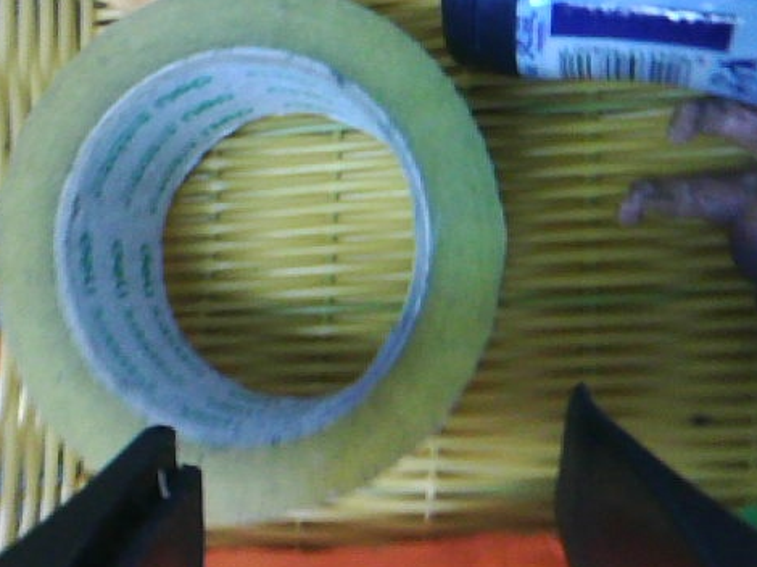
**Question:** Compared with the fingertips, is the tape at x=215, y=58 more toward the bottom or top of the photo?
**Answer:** Top

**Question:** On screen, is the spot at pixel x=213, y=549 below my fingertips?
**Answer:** Yes

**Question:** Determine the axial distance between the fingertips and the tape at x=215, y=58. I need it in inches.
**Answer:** 3.1 in

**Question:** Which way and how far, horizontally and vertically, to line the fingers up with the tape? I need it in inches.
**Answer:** Left by 1.4 in; up by 2.0 in

